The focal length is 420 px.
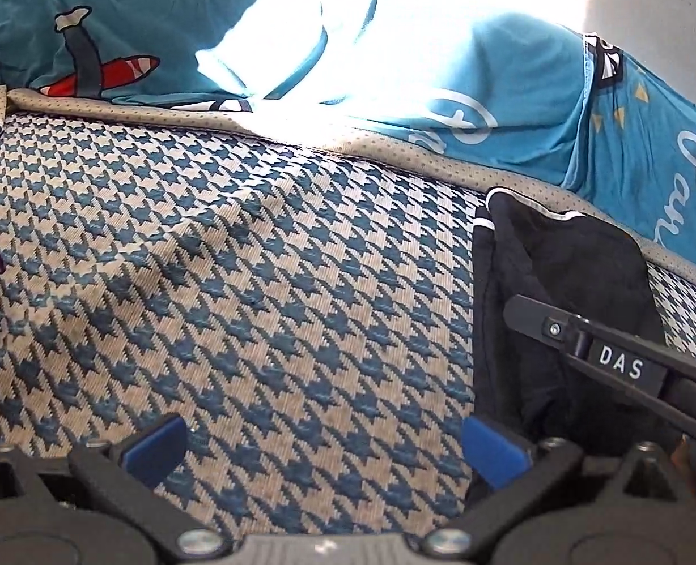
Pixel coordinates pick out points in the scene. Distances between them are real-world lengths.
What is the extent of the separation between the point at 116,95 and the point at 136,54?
0.05 meters

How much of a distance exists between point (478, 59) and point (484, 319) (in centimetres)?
24.1

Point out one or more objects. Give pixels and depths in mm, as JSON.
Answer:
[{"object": "houndstooth bedcover", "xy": [258, 279], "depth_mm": 243}]

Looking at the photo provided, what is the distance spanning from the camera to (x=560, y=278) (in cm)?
27.2

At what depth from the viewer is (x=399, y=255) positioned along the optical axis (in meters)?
0.28

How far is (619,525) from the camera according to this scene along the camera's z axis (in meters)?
0.05

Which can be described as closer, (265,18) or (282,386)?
(282,386)

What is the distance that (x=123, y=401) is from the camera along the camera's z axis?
0.17 meters

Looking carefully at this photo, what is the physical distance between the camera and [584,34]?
32.6 centimetres

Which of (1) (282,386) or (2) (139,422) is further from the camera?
(1) (282,386)

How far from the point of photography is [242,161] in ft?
1.03

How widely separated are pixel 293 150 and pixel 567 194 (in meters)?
0.26

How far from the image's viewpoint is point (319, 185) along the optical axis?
30.9 centimetres

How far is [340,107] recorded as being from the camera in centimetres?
36.2

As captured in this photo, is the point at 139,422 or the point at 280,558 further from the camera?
the point at 139,422

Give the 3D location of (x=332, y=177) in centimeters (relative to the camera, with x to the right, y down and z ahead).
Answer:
(-1.1, -8.1, 31.9)

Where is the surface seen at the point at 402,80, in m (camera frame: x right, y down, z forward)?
(0.050, -0.182, 0.348)

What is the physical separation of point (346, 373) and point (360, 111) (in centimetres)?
25.0
